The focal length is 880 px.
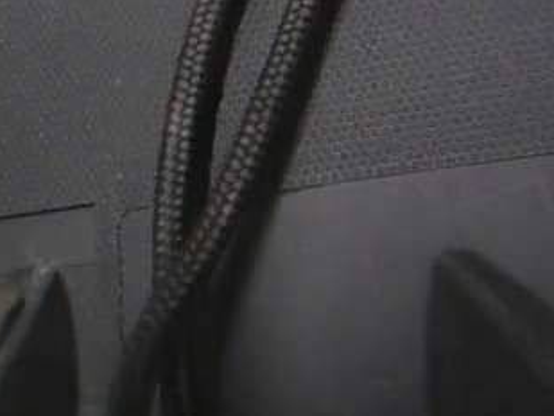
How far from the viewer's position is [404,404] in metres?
0.151

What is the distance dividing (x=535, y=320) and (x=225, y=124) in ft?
0.279

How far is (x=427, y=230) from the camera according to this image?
0.508 feet

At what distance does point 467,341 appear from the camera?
0.104 metres

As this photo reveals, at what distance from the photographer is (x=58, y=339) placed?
0.117 m

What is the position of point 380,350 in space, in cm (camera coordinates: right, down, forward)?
(1.8, 2.4, 15.4)

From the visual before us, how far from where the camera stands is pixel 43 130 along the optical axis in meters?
0.183

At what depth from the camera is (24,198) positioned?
181mm

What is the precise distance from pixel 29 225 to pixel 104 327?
0.028 m

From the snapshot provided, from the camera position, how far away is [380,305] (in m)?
0.155

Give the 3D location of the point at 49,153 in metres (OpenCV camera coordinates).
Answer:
(-0.047, -0.011, 0.182)

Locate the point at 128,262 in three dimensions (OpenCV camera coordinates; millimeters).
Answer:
(-29, 11, 173)

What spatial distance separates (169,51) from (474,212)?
70 millimetres

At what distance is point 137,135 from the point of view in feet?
0.582

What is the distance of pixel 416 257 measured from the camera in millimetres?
155

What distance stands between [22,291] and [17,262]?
0.076 meters
